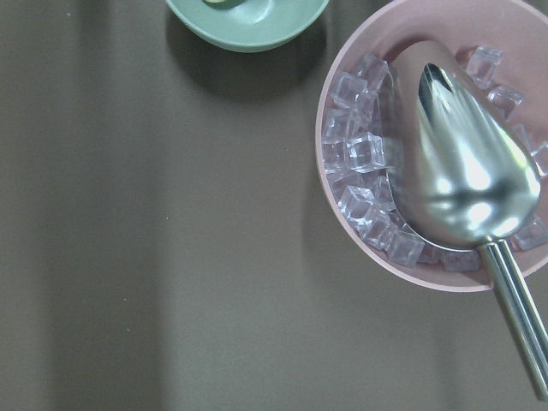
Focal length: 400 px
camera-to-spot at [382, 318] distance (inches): 13.5
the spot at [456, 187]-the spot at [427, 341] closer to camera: spot at [456, 187]
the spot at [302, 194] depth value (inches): 13.3
